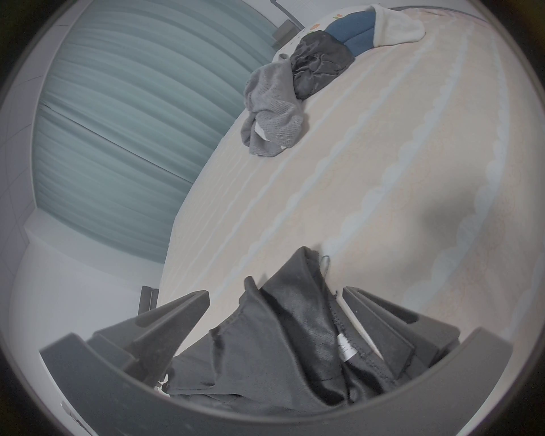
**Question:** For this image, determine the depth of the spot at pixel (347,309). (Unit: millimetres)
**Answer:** 96 mm.

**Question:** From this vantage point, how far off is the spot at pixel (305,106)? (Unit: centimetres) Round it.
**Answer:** 26 cm.

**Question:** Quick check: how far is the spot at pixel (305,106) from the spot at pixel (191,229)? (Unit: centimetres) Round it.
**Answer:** 56 cm.

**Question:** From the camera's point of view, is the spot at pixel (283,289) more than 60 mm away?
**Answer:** Yep.

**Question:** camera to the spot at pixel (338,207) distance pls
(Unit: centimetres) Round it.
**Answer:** 13 cm.

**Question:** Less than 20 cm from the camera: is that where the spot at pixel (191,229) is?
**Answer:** Nope.

